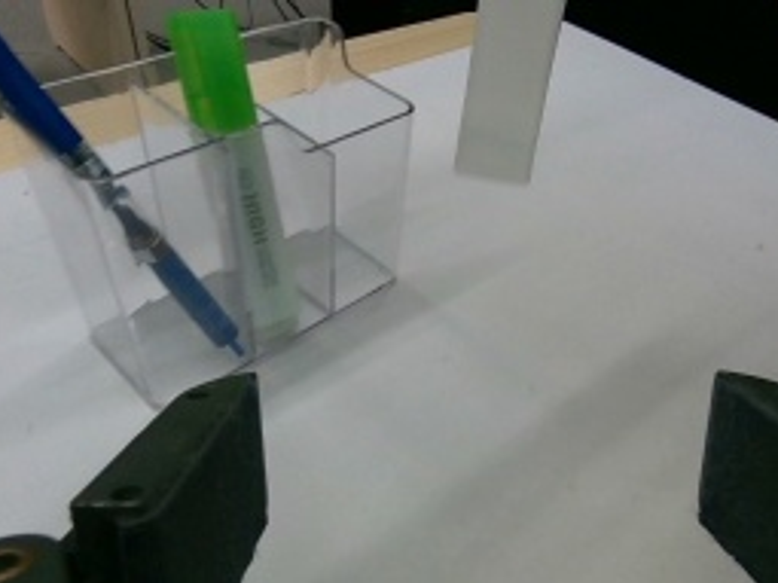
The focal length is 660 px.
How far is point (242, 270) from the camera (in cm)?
23.5
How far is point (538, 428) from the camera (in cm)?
26.4
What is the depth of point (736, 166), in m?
0.43
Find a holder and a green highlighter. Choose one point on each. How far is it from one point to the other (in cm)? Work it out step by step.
Holder: at (321, 154), depth ≈ 23.0 cm
Green highlighter: at (205, 41), depth ≈ 22.6 cm
Gap in the image plane ≈ 5.4 cm
Depth gap = 23.0 - 22.6 = 0.4 cm
Total distance = √(gap in the image plane² + depth gap²) = √(5.4² + 0.4²) = 5.4 cm
